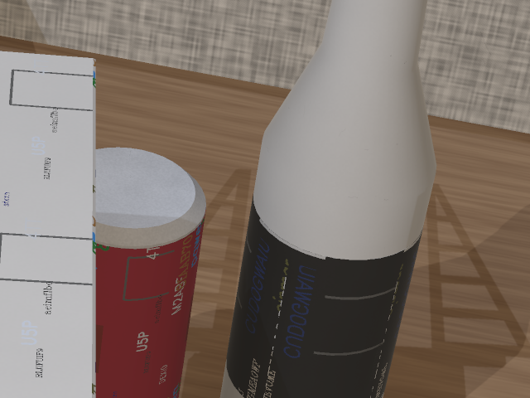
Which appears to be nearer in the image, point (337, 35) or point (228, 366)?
point (337, 35)

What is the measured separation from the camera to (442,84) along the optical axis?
94.8 centimetres

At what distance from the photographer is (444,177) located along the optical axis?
0.838 m

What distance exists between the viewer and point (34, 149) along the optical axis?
42.2cm

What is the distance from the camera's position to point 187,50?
3.137 ft

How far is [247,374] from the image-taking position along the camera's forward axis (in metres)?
0.623

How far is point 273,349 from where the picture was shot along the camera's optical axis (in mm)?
608

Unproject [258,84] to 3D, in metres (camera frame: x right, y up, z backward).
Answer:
(-0.003, 0.058, -0.883)

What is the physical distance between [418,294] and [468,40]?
0.712ft

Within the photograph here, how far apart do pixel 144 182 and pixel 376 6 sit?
95 mm

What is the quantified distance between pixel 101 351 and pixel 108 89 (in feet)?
1.019

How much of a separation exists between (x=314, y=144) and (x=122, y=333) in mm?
87

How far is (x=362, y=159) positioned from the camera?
1.844ft

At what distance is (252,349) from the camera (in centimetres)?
61.6

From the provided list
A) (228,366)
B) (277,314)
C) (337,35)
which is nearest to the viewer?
(337,35)

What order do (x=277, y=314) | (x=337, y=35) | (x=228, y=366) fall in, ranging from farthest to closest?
(x=228, y=366) → (x=277, y=314) → (x=337, y=35)

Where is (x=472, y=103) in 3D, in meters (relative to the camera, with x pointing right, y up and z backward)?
(0.114, 0.052, -0.952)

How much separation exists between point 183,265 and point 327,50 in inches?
3.29

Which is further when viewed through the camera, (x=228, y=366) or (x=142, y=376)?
(x=228, y=366)

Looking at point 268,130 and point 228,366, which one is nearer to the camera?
point 268,130

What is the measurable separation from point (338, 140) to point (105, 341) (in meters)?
0.100

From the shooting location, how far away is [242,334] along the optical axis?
2.033 feet

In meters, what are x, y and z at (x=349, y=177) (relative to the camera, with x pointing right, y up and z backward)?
(0.028, 0.007, -0.564)
